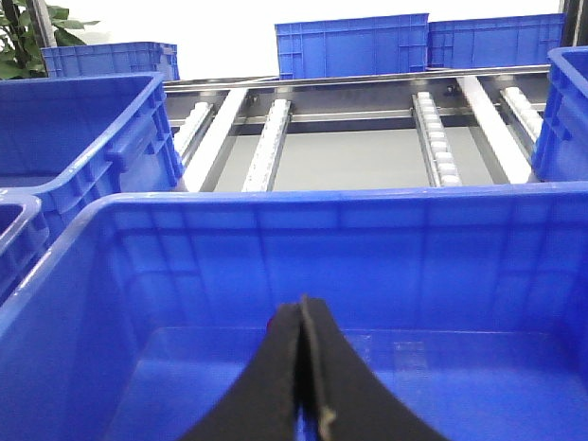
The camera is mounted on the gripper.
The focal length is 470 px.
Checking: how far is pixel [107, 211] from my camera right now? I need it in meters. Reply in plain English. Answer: From where the picture was taken, pixel [107, 211] is about 0.399 meters away.
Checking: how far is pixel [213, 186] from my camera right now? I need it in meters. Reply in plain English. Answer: From where the picture was taken, pixel [213, 186] is about 0.778 meters away.
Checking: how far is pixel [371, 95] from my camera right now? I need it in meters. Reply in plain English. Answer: From where the picture was taken, pixel [371, 95] is about 1.015 meters away.
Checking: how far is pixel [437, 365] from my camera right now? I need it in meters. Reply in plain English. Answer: From where the picture was taken, pixel [437, 365] is about 0.429 meters away.
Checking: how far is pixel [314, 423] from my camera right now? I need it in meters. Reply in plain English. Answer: From where the picture was taken, pixel [314, 423] is about 0.086 meters away.
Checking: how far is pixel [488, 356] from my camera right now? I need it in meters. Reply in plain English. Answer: From where the picture was taken, pixel [488, 356] is about 0.432 meters away.
